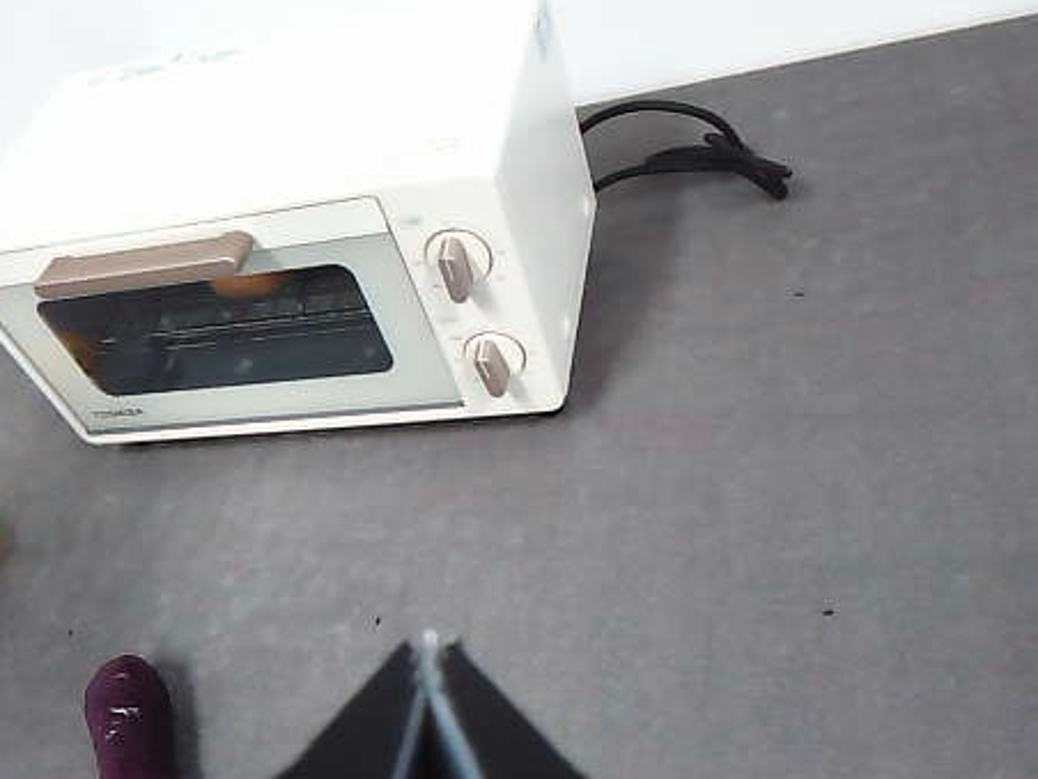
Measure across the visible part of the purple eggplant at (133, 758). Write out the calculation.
True size: about 4.1 cm
Endpoints: (97, 766), (174, 751)
Size in the image = sqrt((174 - 97)^2 + (766 - 751)^2) = 78 px
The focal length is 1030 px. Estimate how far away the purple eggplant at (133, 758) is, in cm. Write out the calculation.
Depth = focal length * true size / size in the image = 1030 * 4.1 / 78 = 54.1 cm
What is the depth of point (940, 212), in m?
0.685
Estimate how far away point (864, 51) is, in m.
0.824
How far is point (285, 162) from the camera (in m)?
0.574
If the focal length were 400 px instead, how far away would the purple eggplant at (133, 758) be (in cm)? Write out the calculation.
Depth = focal length * true size / size in the image = 400 * 4.1 / 78 = 21.0 cm
